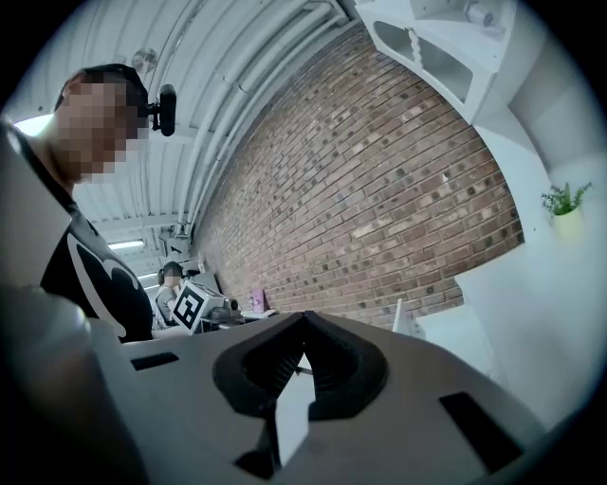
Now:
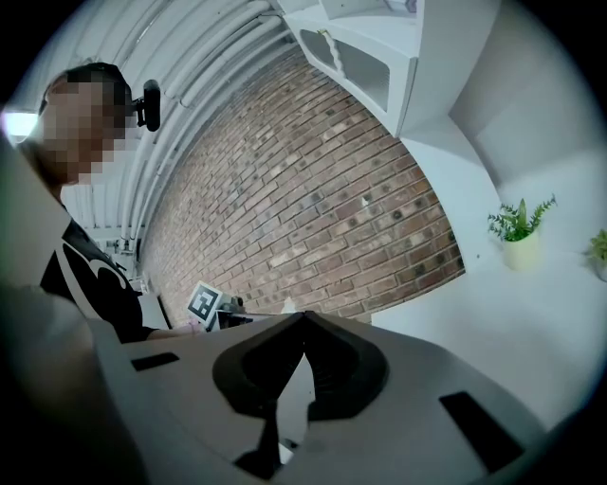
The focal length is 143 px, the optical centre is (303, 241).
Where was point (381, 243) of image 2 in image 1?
[459, 216]
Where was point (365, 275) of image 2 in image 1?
[445, 244]
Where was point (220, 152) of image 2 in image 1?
[290, 133]
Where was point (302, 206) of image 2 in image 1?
[387, 180]
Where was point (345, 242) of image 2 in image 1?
[429, 213]
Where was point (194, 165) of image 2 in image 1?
[259, 147]
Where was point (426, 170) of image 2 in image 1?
[495, 154]
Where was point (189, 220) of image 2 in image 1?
[257, 199]
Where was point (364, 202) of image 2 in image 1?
[444, 178]
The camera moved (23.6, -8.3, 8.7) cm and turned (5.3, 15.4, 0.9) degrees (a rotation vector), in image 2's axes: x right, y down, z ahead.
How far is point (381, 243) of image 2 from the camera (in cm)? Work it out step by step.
In image 1: (459, 216)
Lens distortion: too large to triangulate
Estimated depth ≈ 53.6 cm
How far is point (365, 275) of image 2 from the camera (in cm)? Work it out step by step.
In image 1: (445, 244)
Lens distortion: too large to triangulate
Estimated depth ≈ 56.6 cm
